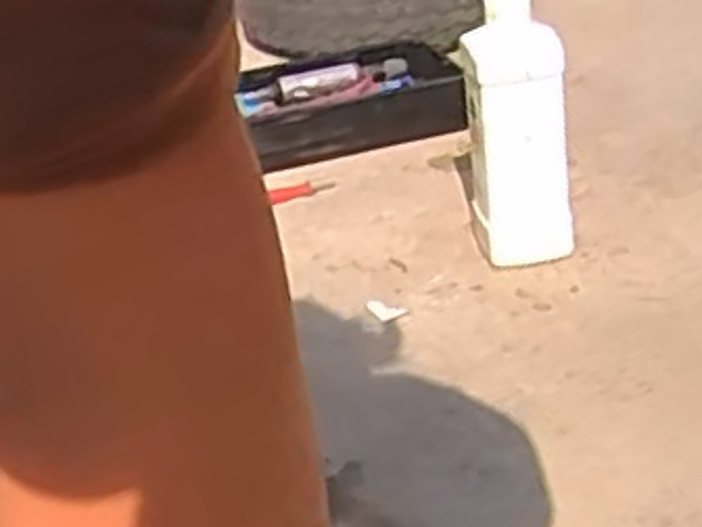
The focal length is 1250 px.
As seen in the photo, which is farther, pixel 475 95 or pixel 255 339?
pixel 475 95

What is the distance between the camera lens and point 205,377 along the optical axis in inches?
10.86

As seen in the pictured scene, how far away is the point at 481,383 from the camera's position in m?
1.005

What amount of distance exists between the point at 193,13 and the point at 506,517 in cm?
66.8

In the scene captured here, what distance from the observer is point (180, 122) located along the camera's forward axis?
24.0 cm

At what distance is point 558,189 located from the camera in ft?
3.687

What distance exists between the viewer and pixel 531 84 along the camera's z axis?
1054mm

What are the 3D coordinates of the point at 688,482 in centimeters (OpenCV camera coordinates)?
(22.9, 14.7, 85.2)

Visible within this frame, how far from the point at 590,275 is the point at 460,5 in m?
0.636

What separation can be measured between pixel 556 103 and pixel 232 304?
0.830 m

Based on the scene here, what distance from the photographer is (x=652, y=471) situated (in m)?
0.871

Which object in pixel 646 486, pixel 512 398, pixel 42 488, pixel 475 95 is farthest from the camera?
pixel 475 95

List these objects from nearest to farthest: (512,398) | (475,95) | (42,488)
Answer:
1. (42,488)
2. (512,398)
3. (475,95)

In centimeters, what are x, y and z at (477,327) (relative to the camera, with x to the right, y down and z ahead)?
(11.0, 5.5, 108.4)

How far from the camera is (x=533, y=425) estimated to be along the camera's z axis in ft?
3.087

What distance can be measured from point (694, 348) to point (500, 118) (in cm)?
25.4

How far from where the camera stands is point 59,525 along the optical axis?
272mm

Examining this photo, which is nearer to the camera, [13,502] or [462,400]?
[13,502]

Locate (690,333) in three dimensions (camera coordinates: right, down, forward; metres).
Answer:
(0.280, 0.058, 1.032)

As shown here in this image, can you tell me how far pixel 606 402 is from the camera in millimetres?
954

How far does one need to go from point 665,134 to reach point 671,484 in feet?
2.317

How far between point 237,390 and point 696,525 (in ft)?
1.963

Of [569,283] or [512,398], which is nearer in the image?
[512,398]
